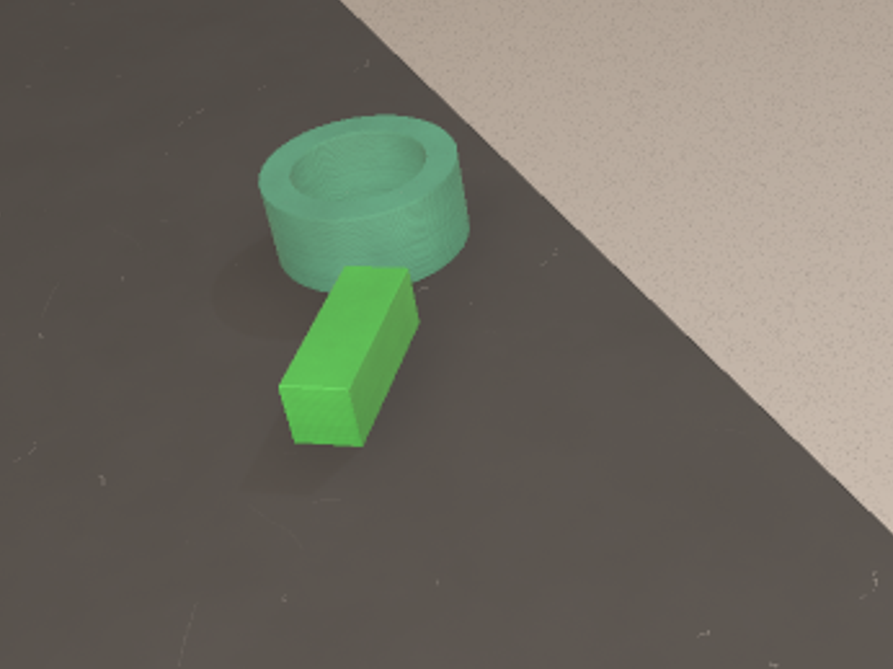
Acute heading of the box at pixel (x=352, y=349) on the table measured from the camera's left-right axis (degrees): 75 degrees
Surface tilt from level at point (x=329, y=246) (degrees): 90 degrees
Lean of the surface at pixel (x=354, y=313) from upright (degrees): 90 degrees
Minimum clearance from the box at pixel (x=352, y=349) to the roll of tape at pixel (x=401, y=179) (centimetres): 2.5 cm
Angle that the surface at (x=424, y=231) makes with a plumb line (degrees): 0 degrees
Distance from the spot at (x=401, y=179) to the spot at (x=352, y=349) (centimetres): 18.8 cm
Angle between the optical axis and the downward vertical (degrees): 54 degrees
